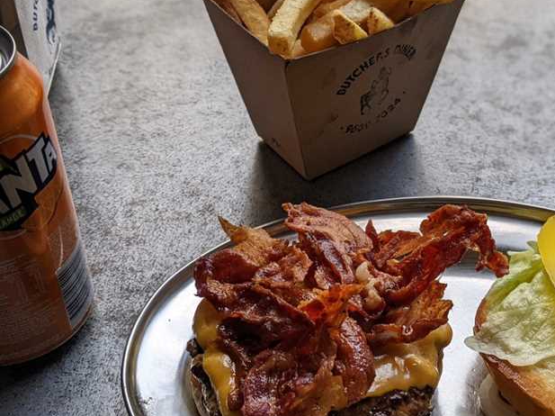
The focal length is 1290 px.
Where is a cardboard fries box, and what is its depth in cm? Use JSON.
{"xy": [335, 84], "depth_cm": 63.2}
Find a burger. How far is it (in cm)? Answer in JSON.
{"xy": [326, 335], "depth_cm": 51.0}
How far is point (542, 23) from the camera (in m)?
0.823
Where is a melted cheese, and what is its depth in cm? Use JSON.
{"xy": [387, 371], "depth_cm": 51.1}
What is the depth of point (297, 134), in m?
0.649
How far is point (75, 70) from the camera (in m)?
0.760
